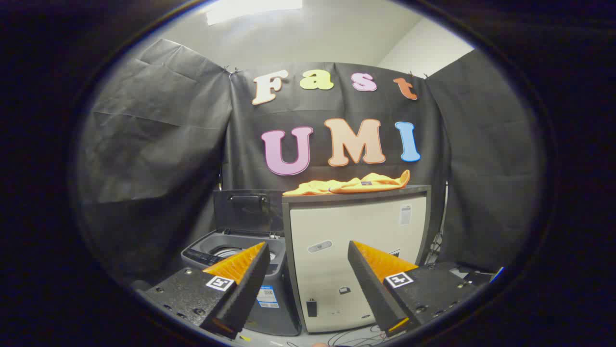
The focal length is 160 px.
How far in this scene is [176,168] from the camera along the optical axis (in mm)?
473

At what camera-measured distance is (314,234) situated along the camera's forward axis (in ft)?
1.051

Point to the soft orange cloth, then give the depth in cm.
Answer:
[355,184], 35.1 cm

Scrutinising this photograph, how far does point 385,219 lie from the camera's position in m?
0.335

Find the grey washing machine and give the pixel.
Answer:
(276, 300)

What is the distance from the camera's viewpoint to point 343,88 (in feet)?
2.783

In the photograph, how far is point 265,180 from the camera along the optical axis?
84.0 cm

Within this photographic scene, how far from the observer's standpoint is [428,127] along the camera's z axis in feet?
2.774

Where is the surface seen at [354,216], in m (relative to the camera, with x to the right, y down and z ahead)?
(0.095, 0.092, 0.329)

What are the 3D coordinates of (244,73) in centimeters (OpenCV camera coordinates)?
(-52.3, -94.9, 86.1)

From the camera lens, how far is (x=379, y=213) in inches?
13.15

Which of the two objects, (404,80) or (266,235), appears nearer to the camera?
(266,235)

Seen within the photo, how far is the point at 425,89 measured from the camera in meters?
0.852

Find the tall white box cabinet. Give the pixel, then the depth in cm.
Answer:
(334, 265), 32.2 cm

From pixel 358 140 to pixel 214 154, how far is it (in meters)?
0.783

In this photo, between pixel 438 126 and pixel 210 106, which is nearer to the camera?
pixel 210 106

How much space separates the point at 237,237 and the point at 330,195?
1.633 ft

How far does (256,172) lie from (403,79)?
1384mm

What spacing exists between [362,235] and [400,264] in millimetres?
263

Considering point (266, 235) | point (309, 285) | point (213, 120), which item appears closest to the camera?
point (309, 285)
